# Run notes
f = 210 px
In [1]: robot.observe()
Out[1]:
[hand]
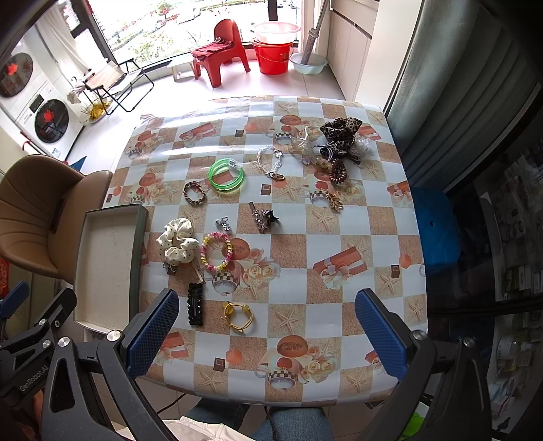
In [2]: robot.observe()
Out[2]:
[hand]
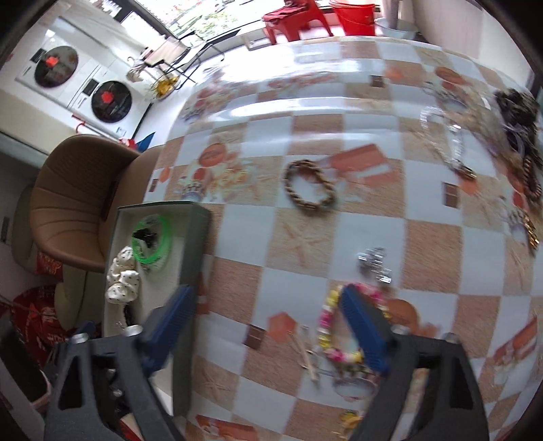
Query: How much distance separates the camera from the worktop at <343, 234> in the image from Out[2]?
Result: around 18.5 centimeters
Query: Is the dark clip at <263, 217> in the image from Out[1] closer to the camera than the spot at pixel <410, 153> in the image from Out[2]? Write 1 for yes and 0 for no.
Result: 0
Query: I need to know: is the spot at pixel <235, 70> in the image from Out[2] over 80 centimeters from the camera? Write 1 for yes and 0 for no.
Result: 0
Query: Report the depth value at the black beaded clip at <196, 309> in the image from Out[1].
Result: around 34.9 centimeters
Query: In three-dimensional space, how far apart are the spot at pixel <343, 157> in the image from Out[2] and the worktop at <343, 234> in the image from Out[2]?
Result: around 8.4 centimeters
